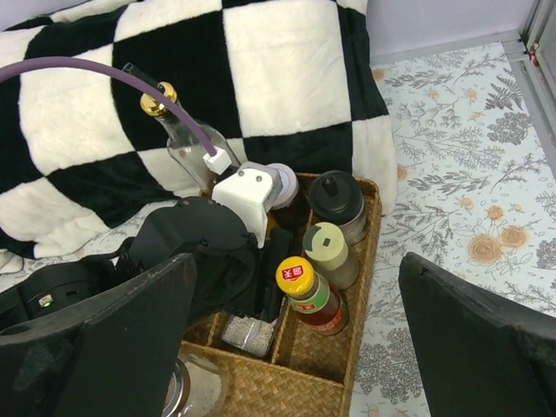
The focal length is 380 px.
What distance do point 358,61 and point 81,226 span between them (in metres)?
0.501

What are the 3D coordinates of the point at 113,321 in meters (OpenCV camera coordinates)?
(-0.037, 0.026, 0.086)

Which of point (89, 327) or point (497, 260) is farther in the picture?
point (497, 260)

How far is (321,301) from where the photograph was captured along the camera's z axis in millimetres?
360

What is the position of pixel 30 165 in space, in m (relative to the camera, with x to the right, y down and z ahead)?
(-0.345, -0.060, 0.540)

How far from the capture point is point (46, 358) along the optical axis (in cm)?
6.4

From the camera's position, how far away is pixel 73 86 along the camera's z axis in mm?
500

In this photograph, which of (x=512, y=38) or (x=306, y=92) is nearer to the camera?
(x=306, y=92)

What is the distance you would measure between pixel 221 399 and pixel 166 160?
316 mm

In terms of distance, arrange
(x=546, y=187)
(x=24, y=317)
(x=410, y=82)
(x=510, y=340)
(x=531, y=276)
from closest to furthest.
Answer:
(x=510, y=340) → (x=24, y=317) → (x=531, y=276) → (x=546, y=187) → (x=410, y=82)

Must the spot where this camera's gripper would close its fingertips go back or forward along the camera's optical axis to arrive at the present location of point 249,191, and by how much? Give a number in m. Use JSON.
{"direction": "forward", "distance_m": 0.191}

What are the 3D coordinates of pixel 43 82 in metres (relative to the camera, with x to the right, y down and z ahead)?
(-0.315, -0.170, 0.519)

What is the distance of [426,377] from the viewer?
0.116 meters

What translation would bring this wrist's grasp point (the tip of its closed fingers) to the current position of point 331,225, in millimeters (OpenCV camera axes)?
(54, -1, 273)

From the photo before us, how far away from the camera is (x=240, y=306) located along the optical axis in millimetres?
381

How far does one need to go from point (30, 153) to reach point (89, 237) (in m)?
0.164

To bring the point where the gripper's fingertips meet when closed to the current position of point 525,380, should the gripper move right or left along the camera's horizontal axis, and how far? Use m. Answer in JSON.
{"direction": "right", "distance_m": 0.037}

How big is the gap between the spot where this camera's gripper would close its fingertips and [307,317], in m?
0.245

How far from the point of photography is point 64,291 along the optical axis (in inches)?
9.71

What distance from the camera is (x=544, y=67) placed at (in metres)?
0.593

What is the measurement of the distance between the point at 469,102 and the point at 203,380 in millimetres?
544

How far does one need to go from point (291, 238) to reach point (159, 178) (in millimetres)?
266

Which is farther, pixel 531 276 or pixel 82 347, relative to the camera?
pixel 531 276

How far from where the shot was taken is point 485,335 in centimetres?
7.8

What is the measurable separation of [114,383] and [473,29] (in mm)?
745

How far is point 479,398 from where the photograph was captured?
0.081 meters

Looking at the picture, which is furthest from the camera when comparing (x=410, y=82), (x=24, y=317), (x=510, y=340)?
(x=410, y=82)
